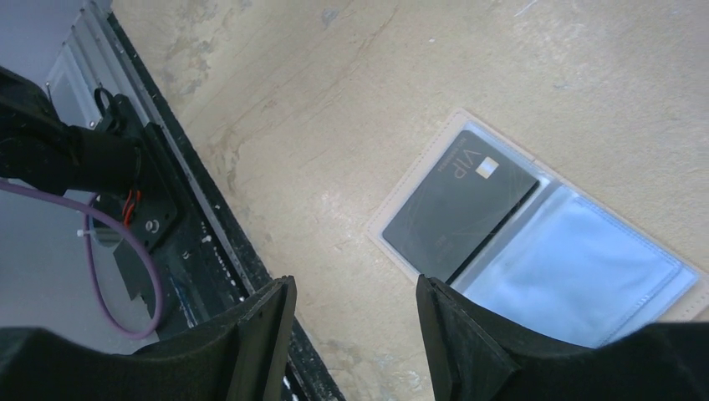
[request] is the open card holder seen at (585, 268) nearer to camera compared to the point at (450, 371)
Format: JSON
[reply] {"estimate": false}
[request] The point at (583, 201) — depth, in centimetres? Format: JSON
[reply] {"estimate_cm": 19.0}
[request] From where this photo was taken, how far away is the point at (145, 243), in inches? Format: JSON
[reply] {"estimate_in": 14.4}
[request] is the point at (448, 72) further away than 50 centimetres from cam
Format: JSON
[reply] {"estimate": false}
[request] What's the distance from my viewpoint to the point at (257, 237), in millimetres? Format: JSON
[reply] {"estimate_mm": 309}
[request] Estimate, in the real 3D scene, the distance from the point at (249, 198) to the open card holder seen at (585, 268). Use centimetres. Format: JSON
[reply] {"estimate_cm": 25.4}
